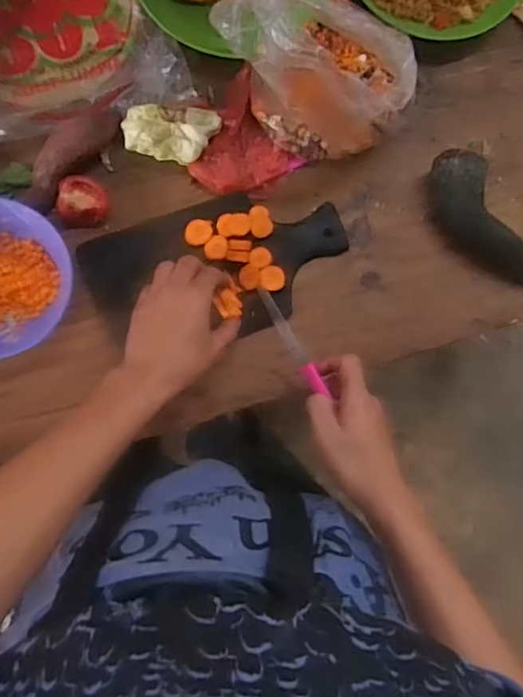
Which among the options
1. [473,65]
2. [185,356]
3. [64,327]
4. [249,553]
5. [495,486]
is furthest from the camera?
[495,486]

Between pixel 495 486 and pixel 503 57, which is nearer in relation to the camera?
pixel 503 57

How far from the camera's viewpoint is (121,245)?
0.599 m

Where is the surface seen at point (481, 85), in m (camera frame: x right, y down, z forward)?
(0.257, -0.308, 0.675)

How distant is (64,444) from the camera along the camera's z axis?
1.411ft

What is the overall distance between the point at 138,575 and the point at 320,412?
199 millimetres

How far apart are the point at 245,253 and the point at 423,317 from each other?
0.202 m

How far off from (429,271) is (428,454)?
3.497 ft

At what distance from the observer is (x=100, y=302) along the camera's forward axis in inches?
23.79

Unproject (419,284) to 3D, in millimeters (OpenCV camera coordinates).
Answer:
(170, -69, 639)

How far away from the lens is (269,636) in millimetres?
292

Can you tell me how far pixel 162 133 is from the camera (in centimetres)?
58.5

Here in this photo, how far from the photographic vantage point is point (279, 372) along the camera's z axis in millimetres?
618

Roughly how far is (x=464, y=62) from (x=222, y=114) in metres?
0.291

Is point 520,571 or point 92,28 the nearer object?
point 92,28

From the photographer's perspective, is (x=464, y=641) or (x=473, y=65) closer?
(x=464, y=641)

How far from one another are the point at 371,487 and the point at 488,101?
1.566 ft

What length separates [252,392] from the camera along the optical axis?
2.031 feet

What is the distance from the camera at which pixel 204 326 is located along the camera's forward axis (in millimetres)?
530

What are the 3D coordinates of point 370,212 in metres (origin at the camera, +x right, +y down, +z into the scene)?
(0.121, -0.151, 0.651)

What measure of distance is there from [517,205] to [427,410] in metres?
1.002

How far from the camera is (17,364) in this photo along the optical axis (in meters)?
0.610

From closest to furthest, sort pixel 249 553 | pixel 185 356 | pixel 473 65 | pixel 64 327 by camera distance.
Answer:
pixel 249 553 < pixel 185 356 < pixel 64 327 < pixel 473 65
